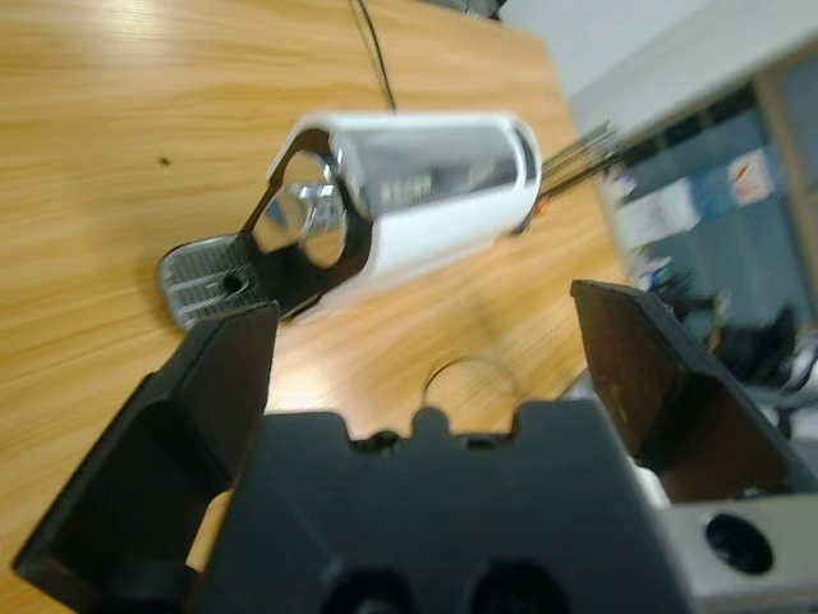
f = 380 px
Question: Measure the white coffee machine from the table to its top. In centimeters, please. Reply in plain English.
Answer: As it sits, the white coffee machine is 22.2 centimetres tall.

